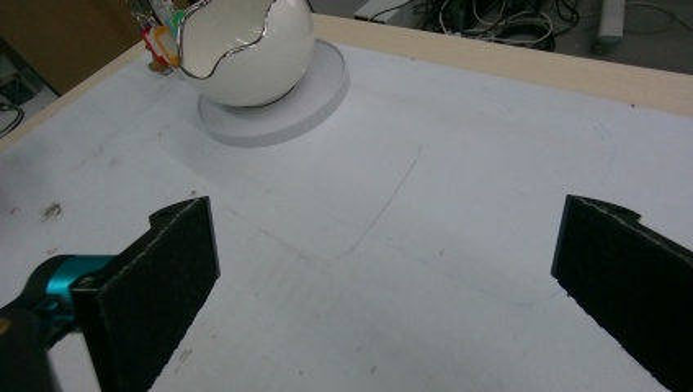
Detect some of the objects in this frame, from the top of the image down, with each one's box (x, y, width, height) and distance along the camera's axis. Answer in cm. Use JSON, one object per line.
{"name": "white ceramic bowl", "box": [177, 0, 138, 106], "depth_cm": 28.6}
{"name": "white cable", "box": [464, 29, 31, 12], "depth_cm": 144.4}
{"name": "round white base", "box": [198, 41, 152, 106], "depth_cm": 35.9}

